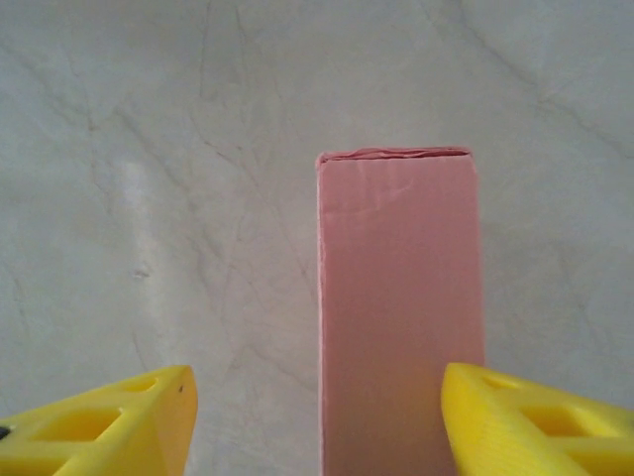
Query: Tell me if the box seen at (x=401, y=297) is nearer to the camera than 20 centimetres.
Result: yes
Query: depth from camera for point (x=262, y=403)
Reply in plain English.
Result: The distance between the lens and point (x=262, y=403) is 20.1 centimetres.
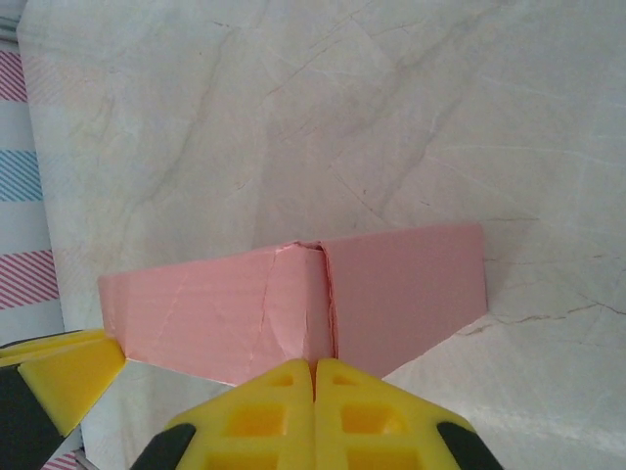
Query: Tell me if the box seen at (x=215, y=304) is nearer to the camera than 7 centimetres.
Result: no
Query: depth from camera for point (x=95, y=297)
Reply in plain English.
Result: The distance between the lens and point (x=95, y=297) is 50.2 centimetres.
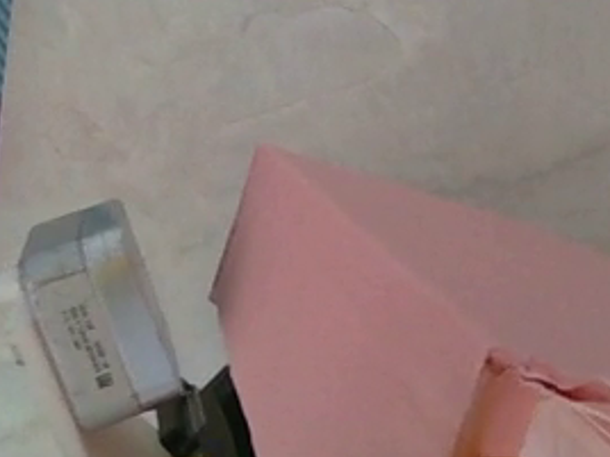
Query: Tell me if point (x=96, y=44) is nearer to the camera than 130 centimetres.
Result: yes
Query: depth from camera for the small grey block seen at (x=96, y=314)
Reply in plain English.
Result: The distance between the lens and the small grey block seen at (x=96, y=314) is 19.1 centimetres.
